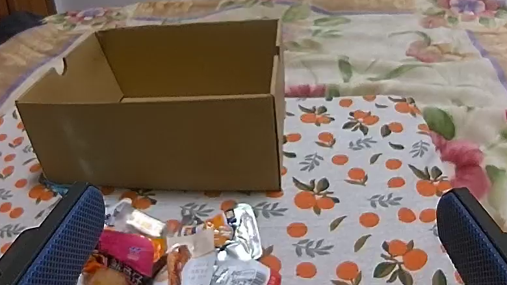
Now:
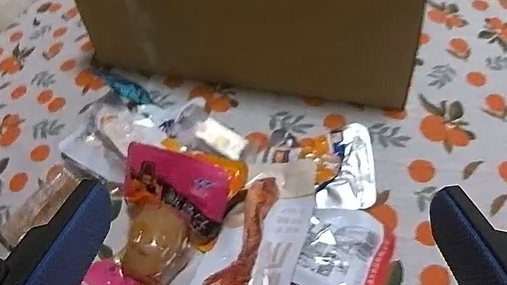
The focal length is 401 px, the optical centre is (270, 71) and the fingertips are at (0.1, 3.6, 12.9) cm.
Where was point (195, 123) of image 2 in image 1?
[126, 215]
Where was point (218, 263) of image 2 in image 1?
out of view
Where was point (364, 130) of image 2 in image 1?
[249, 207]
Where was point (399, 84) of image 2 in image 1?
[273, 172]
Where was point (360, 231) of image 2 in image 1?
[251, 271]
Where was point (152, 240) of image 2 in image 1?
out of view
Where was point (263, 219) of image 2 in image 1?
[181, 271]
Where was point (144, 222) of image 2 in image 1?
[97, 280]
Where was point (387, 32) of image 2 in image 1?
[258, 135]
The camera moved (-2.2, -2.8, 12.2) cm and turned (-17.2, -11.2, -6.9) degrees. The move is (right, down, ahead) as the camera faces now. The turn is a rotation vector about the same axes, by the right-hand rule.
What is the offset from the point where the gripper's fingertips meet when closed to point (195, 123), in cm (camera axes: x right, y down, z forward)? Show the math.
Same point in image 1: (126, 215)
Lens distortion: too large to triangulate
Estimated depth ≈ 30.1 cm
Right of the camera = (x − centre x) × depth / focal length = (195 − 270) × 30.1 / 401 = -5.6 cm
Down from the camera = (y − centre y) × depth / focal length = (123 − 71) × 30.1 / 401 = 3.9 cm
From the fingertips = (right, down, depth) − fingertips = (-5.6, 3.9, 30.1) − (0.1, 3.6, 12.9) = (-5.7, 0.3, 17.2) cm
Between the fingers? no
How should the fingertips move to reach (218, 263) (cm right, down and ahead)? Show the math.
Same point in image 1: out of view, so can't triangulate
Estimated depth ≈ 23.6 cm
Right of the camera ≈ -3.3 cm
Down from the camera ≈ 12.4 cm
From the fingertips = (right, down, depth) − fingertips = (-3.3, 12.4, 23.6) − (0.1, 3.6, 12.9) = (-3.4, 8.8, 10.7) cm
Between the fingers? no
